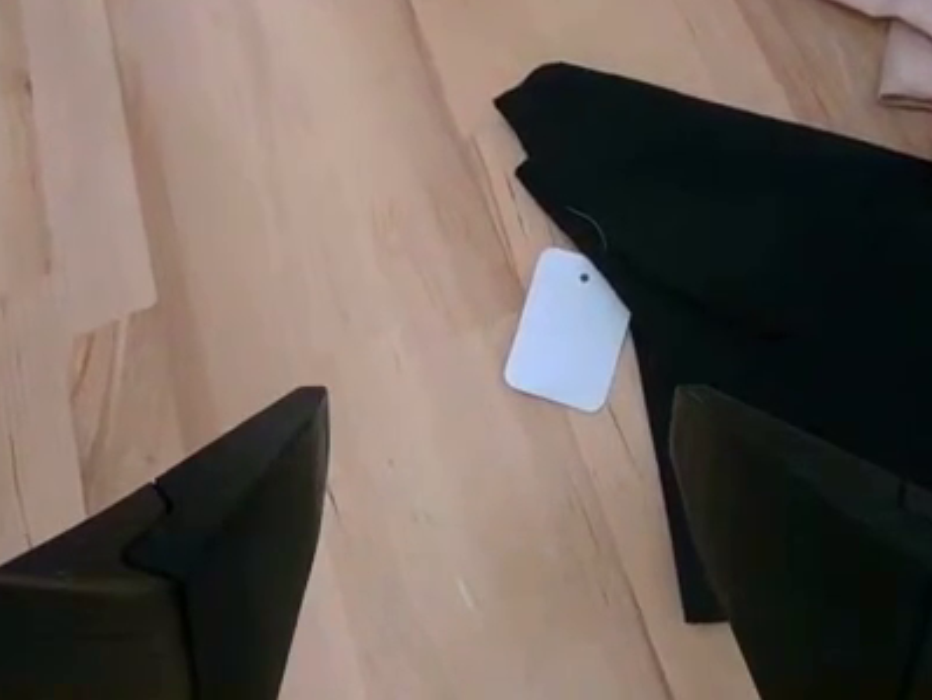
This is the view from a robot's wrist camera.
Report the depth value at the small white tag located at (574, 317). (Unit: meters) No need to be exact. 0.26
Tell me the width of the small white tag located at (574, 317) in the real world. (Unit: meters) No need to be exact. 0.04
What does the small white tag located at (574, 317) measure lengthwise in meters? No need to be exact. 0.05
